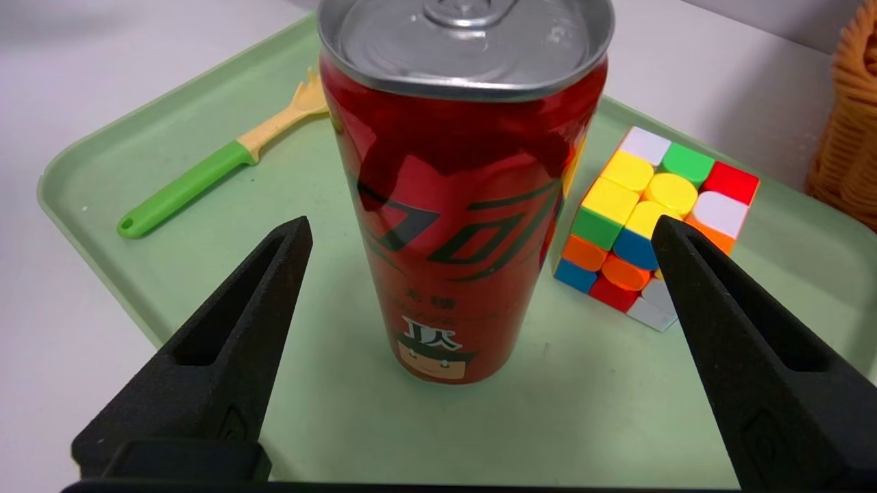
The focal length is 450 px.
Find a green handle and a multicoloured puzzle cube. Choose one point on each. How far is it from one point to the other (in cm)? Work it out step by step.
Green handle: at (175, 196), depth: about 23.3 cm
Multicoloured puzzle cube: at (662, 180), depth: about 17.9 cm
Gap across the image: about 23.0 cm
Depth gap = 23.3 - 17.9 = 5.4 cm
Straight-line distance = sqrt(gap across the image^2 + depth gap^2) = sqrt(23.0^2 + 5.4^2) = 23.6 cm
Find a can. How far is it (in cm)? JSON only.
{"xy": [464, 79], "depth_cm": 6.8}
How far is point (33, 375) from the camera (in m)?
0.195
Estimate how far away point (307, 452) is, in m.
0.177
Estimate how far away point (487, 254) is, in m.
0.101
